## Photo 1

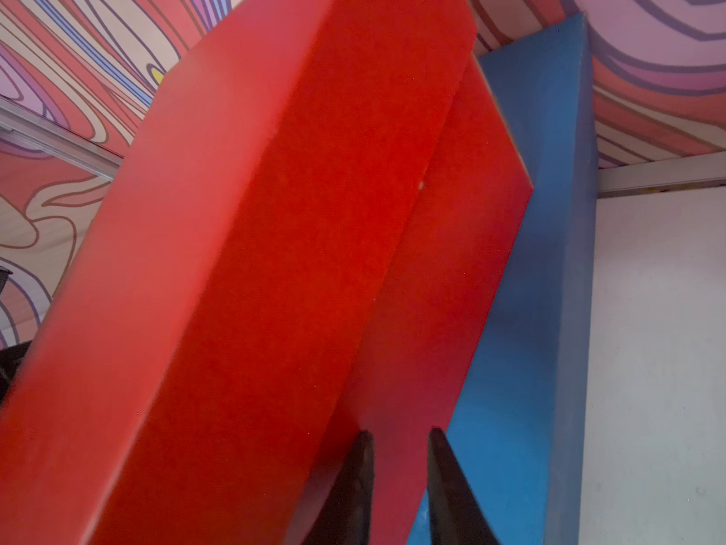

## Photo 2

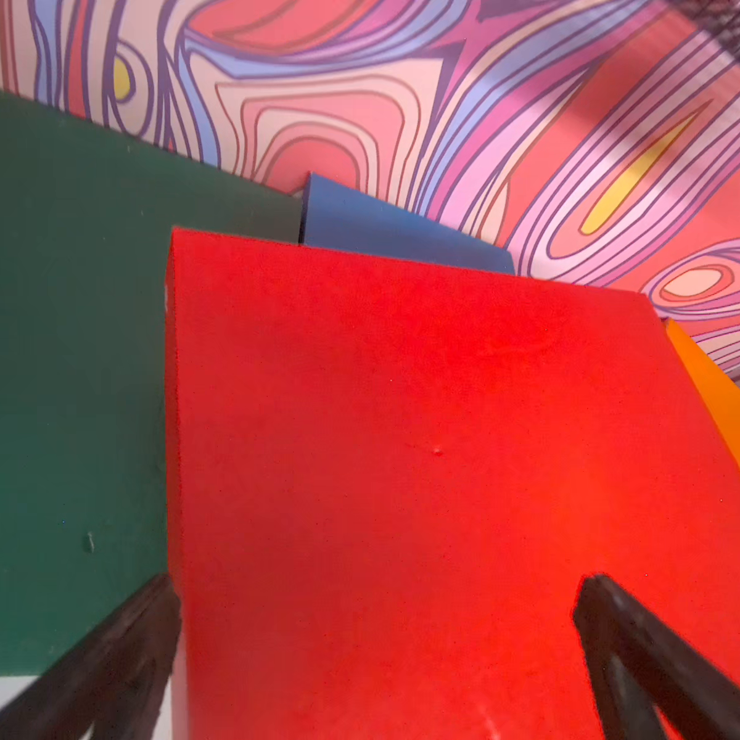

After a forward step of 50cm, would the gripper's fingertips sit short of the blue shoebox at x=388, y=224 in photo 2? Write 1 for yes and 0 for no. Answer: 0
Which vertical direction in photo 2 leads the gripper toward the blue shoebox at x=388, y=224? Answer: up
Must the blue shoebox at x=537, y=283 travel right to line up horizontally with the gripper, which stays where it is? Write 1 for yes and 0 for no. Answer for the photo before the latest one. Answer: 0
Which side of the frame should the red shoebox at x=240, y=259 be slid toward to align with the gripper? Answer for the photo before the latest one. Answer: right
